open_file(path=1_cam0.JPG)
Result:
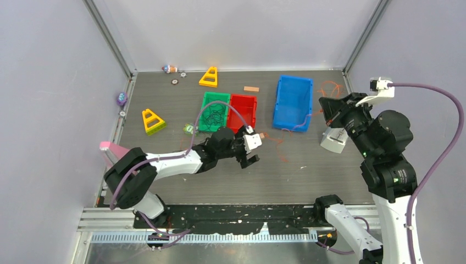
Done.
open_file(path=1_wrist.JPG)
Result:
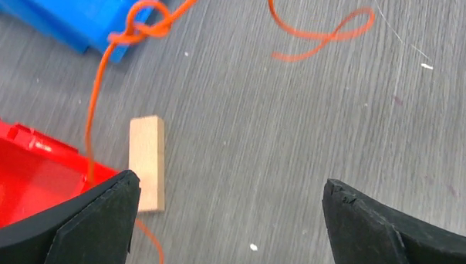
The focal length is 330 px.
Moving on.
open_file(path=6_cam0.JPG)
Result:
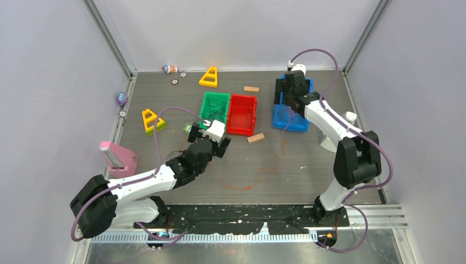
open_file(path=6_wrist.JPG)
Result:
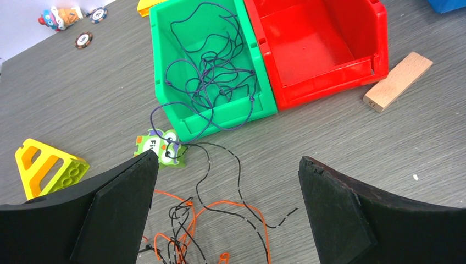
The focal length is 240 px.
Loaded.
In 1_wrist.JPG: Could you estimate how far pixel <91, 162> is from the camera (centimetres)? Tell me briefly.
Its depth is about 22.9 cm.
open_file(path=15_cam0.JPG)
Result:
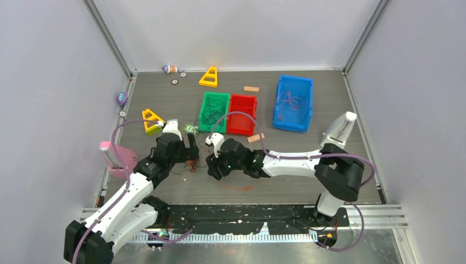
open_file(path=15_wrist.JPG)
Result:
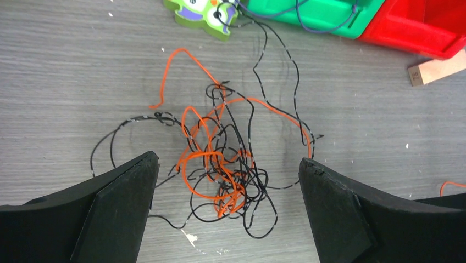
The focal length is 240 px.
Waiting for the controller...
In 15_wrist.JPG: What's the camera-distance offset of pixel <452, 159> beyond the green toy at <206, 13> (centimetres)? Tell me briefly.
Pixel <452, 159> is 8.6 cm farther back.
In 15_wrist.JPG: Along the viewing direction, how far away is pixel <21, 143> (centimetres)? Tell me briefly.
I'd estimate 20.5 cm.
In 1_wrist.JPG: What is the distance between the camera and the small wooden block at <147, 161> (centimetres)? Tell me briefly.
The depth is 25.8 cm.
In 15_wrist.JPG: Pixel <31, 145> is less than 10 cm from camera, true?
Nope.
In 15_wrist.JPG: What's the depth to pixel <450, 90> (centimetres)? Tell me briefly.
30.6 cm from the camera.
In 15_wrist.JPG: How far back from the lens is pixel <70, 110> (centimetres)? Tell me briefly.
Maybe 21.3 cm.
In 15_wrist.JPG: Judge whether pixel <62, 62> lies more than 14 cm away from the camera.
Yep.
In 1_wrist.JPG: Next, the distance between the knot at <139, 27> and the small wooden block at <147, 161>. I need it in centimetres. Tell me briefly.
It's about 11.6 cm.
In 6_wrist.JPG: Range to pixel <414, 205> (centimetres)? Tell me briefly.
Its depth is about 7.2 cm.
